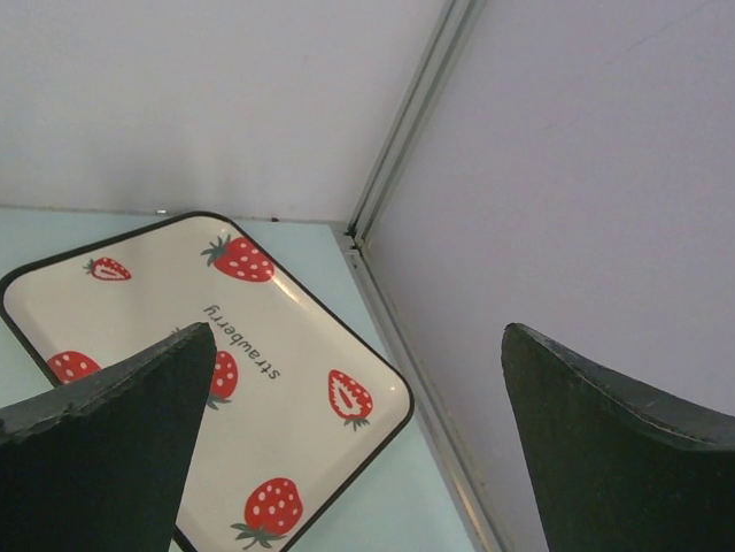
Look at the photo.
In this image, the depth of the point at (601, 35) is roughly 16 in.
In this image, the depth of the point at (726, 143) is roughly 13 in.
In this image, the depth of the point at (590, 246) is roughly 17 in.
